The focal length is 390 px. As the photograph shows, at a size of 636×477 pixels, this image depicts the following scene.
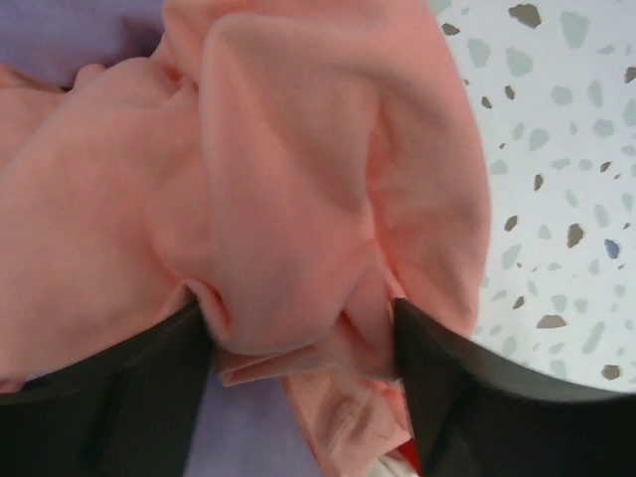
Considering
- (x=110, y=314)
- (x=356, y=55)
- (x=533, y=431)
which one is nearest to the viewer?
(x=533, y=431)

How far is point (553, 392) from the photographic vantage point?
0.063m

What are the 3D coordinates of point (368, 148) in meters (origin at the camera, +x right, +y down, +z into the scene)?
(0.014, -0.030, 0.124)

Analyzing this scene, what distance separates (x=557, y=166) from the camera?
301 mm

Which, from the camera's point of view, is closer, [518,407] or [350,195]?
[518,407]

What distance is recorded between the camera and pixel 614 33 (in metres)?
0.294

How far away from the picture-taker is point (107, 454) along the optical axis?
0.240 ft

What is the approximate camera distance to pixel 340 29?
0.351 ft

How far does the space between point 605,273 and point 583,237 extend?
0.130ft

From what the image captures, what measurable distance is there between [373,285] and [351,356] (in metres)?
0.026

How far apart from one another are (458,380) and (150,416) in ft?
0.235

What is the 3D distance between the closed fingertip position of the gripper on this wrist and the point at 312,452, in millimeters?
66

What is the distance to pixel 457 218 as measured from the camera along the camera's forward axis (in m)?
0.129

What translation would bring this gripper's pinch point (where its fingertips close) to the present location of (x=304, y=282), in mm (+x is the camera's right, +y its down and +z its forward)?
(2, -12, -26)

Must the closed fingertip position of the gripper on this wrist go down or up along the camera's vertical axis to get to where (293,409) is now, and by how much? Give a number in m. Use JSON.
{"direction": "down", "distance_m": 0.047}

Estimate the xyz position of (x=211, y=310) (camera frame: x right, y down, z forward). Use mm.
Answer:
(-36, 22, 124)

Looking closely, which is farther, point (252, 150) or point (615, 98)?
point (615, 98)

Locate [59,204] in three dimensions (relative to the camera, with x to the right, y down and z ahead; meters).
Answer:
(-0.086, -0.012, 0.123)

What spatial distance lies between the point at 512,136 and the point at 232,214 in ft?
0.842

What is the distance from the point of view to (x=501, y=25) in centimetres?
28.0

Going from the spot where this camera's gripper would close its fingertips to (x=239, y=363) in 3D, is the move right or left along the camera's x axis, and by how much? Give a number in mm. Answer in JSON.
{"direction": "left", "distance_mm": 21}

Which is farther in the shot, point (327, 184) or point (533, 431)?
point (327, 184)

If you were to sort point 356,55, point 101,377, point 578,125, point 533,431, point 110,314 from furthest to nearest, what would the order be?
point 578,125
point 110,314
point 356,55
point 101,377
point 533,431

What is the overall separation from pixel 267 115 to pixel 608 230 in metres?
0.323

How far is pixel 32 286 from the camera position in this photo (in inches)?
4.86

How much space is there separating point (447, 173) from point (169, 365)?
0.100 meters

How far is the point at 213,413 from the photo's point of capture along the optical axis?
5.74 inches
